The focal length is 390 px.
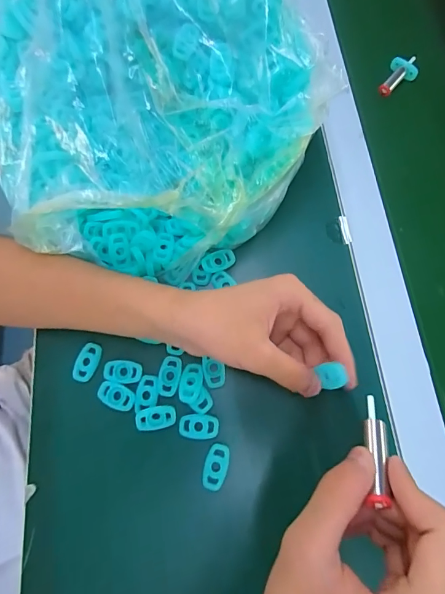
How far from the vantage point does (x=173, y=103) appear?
27.7 cm

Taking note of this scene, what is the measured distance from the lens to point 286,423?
37.6cm

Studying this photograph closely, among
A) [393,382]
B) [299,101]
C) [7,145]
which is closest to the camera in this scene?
[299,101]

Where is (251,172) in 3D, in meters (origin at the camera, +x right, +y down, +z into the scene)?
(0.024, -0.102, 0.305)

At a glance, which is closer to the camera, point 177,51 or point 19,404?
point 177,51

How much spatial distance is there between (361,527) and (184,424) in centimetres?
15.1

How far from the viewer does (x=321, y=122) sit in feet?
0.98

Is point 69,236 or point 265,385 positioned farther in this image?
point 265,385

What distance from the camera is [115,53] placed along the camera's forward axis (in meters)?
0.32

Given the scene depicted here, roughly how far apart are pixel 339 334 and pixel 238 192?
0.14 meters

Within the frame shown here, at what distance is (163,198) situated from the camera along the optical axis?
287mm

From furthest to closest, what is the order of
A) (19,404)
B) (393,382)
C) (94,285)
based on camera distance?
(19,404) > (393,382) > (94,285)

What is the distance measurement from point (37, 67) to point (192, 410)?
0.32m

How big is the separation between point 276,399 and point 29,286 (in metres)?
0.24

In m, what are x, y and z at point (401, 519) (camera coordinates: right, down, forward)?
(0.094, 0.115, 0.214)

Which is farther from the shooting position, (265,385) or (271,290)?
(265,385)

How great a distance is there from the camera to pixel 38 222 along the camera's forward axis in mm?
315

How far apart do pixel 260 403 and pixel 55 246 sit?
0.23m

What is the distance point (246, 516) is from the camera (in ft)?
1.23

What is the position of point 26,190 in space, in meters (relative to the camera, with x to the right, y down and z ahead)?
(-0.169, -0.093, 0.336)

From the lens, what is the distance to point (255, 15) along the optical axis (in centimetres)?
30.7

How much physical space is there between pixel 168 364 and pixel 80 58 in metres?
0.28

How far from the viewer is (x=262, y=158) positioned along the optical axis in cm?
30.4
